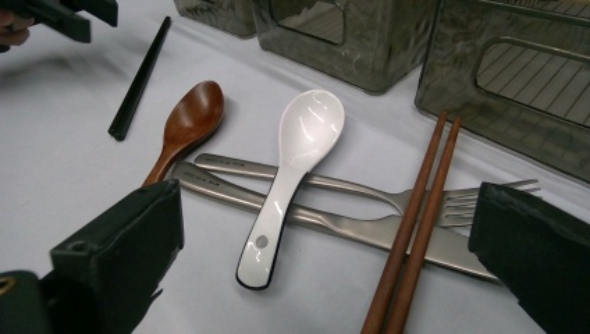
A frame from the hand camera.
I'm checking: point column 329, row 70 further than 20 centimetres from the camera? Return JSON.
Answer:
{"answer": true}
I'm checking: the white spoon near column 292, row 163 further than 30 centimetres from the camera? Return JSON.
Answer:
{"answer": false}
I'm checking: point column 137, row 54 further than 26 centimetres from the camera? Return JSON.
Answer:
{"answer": true}
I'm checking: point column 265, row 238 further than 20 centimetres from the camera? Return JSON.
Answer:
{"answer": false}
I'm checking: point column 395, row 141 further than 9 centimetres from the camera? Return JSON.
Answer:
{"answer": true}
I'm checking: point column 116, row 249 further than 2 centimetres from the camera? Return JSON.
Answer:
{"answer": true}
